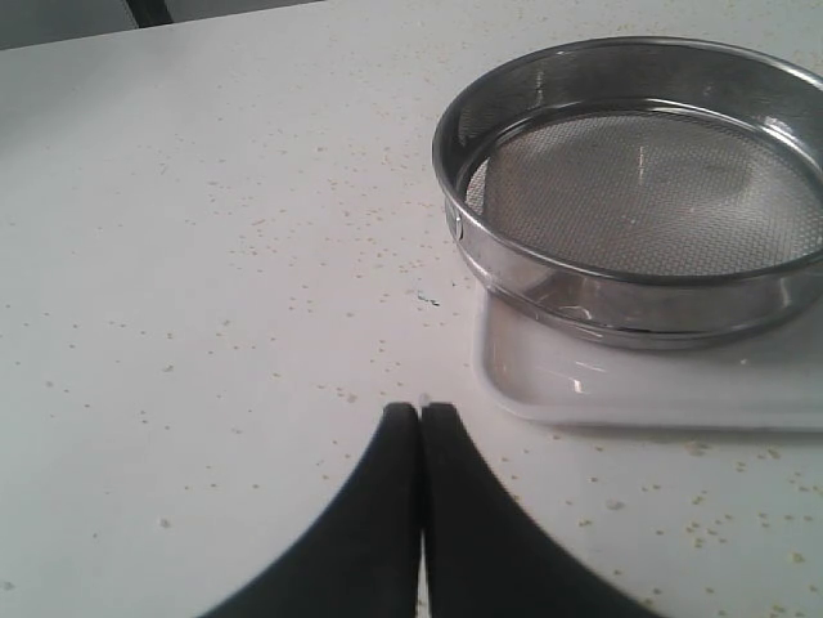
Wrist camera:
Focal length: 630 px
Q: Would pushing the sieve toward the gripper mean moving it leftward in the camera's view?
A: yes
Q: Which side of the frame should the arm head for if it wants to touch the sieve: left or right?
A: right
